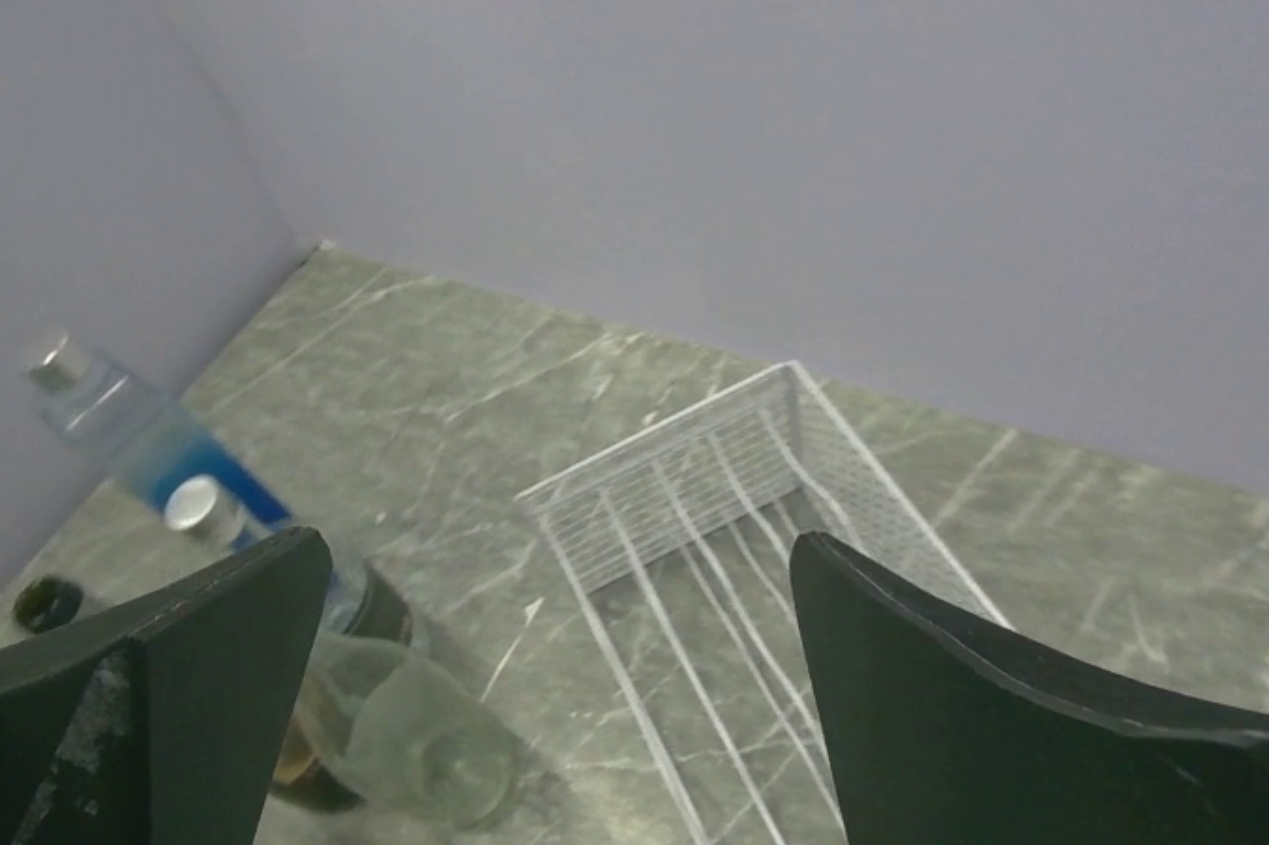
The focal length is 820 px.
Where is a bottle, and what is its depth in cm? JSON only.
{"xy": [115, 416], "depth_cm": 47.8}
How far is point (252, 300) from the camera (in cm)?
97.6
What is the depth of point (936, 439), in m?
0.635
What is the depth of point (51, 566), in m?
0.788
